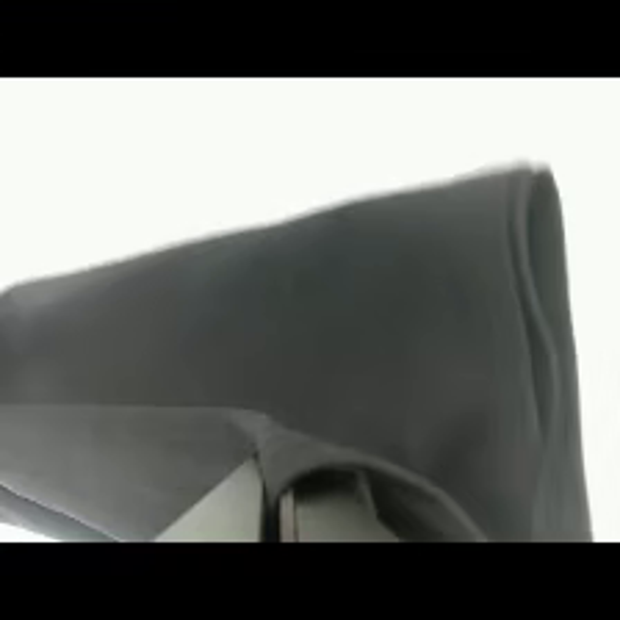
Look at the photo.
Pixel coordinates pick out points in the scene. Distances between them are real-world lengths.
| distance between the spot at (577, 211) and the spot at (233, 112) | 14.5 cm. |
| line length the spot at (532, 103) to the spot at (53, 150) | 26.6 cm. |
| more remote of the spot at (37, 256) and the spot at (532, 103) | The spot at (37, 256). |
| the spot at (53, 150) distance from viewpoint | 36.1 cm. |
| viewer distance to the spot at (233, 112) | 26.8 cm. |
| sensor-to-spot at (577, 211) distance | 18.9 cm. |
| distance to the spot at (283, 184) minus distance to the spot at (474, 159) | 5.3 cm. |
